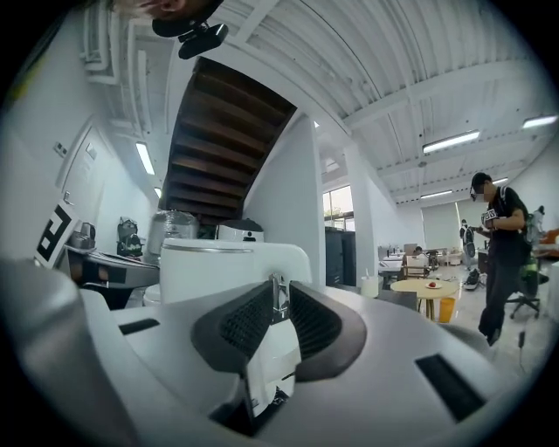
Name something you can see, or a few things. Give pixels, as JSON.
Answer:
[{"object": "white kettle", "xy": [218, 271]}]

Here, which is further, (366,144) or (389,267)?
(366,144)

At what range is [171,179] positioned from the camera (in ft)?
5.127

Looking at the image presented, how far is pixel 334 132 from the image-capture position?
66.00 inches

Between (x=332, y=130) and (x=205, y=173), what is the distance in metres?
1.989

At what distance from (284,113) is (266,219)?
4.865ft

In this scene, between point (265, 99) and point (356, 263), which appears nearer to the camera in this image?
point (265, 99)

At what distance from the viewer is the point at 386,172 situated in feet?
9.144

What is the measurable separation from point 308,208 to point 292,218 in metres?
0.245

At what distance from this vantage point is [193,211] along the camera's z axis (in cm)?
201.8

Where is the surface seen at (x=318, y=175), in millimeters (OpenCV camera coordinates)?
(375, -458, 1269)

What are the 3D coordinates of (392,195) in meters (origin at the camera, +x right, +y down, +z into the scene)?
(3.956, -0.862, 3.834)

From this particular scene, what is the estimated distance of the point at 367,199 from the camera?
1.644 m

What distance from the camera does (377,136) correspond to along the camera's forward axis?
6.174ft

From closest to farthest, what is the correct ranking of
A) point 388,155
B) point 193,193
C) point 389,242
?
1. point 193,193
2. point 388,155
3. point 389,242

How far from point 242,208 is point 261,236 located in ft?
3.449

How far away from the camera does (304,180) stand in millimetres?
1356

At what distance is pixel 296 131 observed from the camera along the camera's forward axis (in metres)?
1.589
